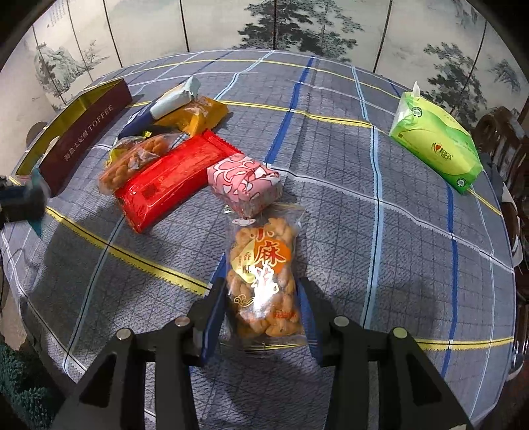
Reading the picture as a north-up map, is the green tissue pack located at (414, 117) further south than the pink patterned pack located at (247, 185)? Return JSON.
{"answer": "no"}
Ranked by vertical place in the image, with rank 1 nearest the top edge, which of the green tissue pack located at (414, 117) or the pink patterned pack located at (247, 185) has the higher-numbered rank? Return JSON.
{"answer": "the pink patterned pack"}
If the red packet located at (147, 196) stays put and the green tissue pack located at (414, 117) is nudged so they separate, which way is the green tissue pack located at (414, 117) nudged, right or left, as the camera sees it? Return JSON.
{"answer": "right"}
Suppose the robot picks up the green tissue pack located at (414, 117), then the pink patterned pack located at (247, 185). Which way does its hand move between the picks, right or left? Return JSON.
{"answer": "left"}
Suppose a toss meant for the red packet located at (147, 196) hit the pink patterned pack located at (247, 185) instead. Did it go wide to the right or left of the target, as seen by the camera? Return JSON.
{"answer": "right"}
